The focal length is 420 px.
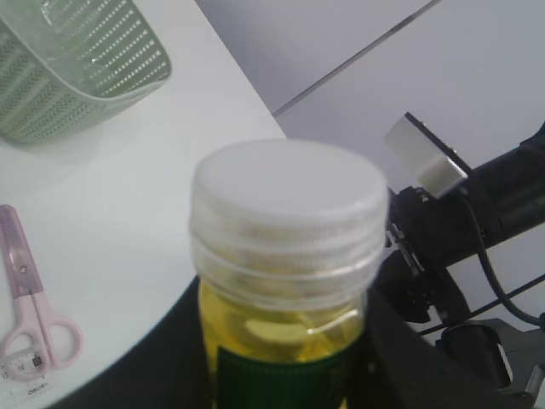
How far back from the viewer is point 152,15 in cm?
58.9

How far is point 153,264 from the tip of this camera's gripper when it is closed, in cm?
28.8

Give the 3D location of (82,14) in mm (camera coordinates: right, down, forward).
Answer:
(-182, -168, 404)

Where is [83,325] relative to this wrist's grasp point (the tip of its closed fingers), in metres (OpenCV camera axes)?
(-0.140, 0.066, 0.187)

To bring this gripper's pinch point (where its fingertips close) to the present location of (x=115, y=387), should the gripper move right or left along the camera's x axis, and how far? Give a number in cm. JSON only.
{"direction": "left", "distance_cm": 2.7}

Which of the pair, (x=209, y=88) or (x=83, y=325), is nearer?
(x=83, y=325)

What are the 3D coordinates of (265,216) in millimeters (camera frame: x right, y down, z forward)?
(-1, 5, 73)

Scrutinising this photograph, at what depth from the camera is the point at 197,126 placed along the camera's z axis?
1.795 ft

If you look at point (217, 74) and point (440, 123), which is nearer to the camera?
point (217, 74)

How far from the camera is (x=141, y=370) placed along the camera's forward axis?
7.2 centimetres

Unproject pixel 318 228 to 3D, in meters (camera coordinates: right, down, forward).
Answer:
(0.008, 0.007, 0.074)

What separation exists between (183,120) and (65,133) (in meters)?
0.21

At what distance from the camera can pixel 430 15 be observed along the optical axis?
2.238ft

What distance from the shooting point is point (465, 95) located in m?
0.71

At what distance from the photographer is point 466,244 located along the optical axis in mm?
308

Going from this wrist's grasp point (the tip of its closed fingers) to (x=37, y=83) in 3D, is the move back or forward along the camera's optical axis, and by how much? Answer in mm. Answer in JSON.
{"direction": "forward", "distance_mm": 161}

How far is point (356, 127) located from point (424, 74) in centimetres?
14.4

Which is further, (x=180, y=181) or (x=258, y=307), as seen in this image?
(x=180, y=181)

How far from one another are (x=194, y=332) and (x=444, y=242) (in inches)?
10.50

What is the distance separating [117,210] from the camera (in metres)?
0.38

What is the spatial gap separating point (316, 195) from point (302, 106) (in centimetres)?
73.1

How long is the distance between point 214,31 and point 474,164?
511 mm

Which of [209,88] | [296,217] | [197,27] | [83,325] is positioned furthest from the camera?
[197,27]

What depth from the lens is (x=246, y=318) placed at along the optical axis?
0.255ft

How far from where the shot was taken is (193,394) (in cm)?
8.3

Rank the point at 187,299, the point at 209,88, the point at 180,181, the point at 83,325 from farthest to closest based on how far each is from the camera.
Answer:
1. the point at 209,88
2. the point at 180,181
3. the point at 83,325
4. the point at 187,299
